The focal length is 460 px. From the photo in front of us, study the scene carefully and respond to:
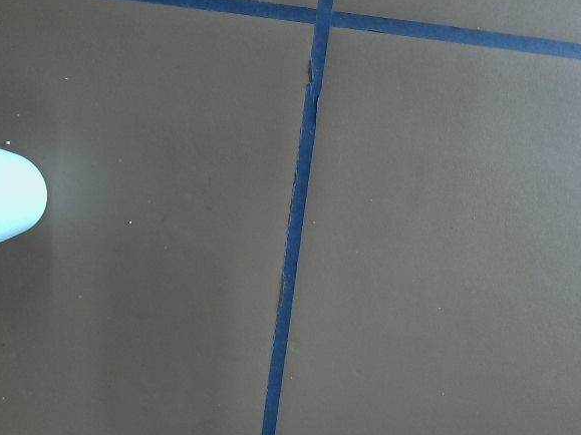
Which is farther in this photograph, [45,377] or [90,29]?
[45,377]

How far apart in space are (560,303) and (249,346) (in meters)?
0.225

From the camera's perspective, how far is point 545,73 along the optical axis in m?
0.312

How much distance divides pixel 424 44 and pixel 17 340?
0.355 meters

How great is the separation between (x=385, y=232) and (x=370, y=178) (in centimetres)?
3.9

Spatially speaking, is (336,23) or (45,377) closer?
(336,23)

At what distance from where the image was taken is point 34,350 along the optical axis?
33.9 cm

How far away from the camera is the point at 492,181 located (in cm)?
31.9

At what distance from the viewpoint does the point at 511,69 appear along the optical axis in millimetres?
312

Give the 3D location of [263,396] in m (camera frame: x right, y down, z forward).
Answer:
(-0.020, 0.130, 0.338)

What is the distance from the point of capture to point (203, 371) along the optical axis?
337mm

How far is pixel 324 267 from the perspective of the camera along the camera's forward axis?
32.8 centimetres

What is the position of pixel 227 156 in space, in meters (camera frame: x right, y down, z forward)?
(-0.044, -0.042, 0.323)

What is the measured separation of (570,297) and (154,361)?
30.2 centimetres

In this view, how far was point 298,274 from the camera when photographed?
0.329m

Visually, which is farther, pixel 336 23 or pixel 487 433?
pixel 487 433

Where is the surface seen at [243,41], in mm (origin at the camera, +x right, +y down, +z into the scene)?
(-32, -119, 315)

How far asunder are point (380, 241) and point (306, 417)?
0.140 m

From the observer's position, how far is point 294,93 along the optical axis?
317 mm

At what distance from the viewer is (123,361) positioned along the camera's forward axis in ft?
1.109

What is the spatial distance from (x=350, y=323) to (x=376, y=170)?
0.361ft
